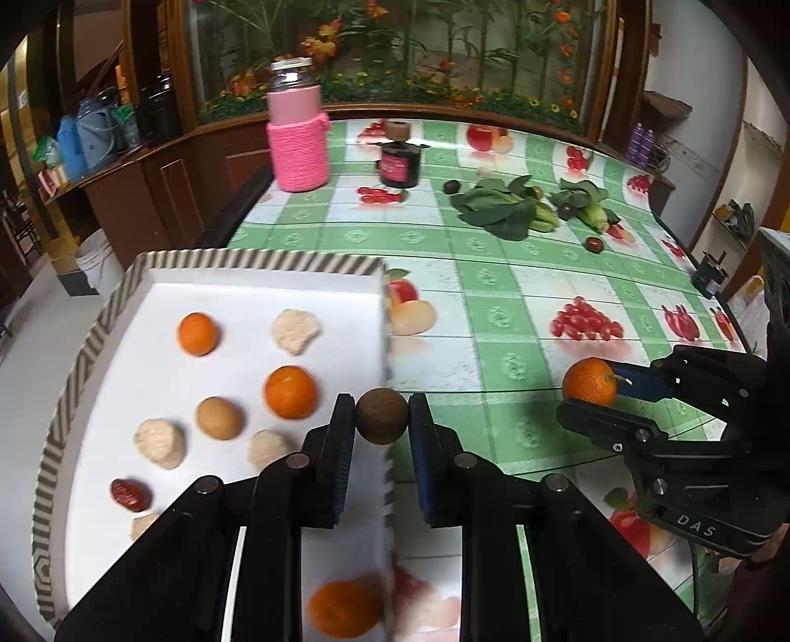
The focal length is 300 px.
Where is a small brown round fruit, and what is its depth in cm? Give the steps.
Position in the image: (381, 416)
Endpoints: (382, 387), (382, 445)
Apparent size = 445 − 387 = 58 px
Real size ≈ 2.3 cm
Depth = focal length × real size ÷ apparent size = 300 × 2.3 ÷ 58 = 11.9 cm
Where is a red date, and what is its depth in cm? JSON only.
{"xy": [594, 243], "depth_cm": 30.7}
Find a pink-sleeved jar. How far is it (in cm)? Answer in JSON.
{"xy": [297, 143], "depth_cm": 32.1}
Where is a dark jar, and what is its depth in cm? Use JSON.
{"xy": [400, 161], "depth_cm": 35.8}
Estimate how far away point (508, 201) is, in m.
0.320
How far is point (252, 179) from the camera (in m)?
0.416
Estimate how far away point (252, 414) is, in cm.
17.1
